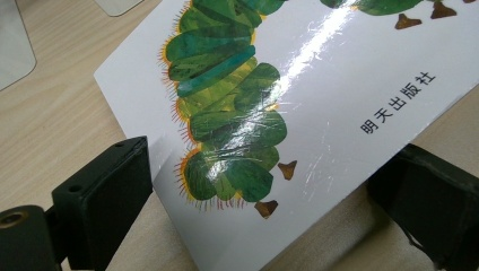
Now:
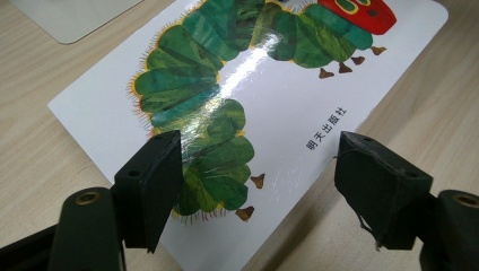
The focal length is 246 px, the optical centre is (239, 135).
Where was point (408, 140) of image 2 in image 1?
out of view
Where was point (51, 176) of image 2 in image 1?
[88, 138]
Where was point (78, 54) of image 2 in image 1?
[125, 27]
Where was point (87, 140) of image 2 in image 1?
[117, 103]
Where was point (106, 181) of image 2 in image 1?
hidden
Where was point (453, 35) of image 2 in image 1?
out of view
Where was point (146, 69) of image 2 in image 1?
[178, 32]
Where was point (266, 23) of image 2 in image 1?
out of view
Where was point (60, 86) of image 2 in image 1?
[105, 55]
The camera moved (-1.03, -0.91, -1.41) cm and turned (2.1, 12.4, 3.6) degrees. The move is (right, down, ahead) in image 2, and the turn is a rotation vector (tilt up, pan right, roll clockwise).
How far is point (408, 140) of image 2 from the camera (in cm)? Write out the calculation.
Match in image 1: out of view, so can't triangulate
Depth ≈ 13.9 cm
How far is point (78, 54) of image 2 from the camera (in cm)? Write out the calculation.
Match in image 1: (125, 27)
Lens distortion: small
With the camera's turn undone = (125, 27) rotated by (-2.1, -12.4, -3.6) degrees = (47, 33)
Parallax in x = 47 − 78 = -31 px
Pixels from centre = 47 − 239 = -192 px
Depth = (focal length × move right − pixels from centre × move ahead) ÷ parallax = (246 × (-1.03) − (-192) × (-1.41)) ÷ (-31) = (-253.38 − 270.72) ÷ (-31) = -524.1 ÷ (-31) = 16.9 cm
